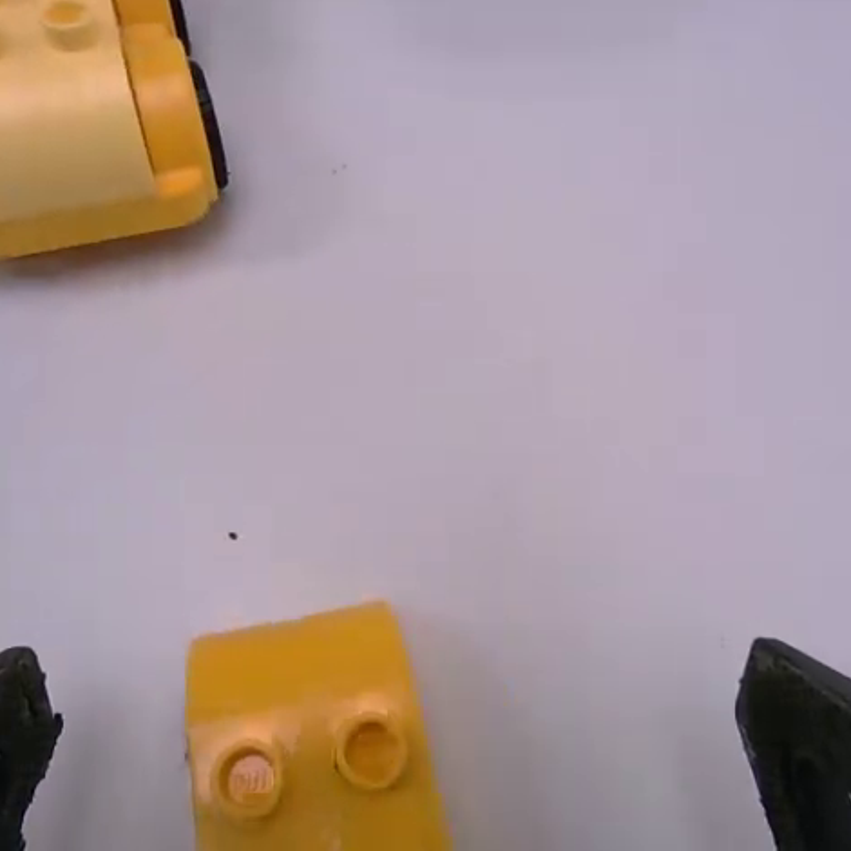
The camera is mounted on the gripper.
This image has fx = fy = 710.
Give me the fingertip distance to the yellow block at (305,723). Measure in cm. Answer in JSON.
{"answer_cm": 1.3}
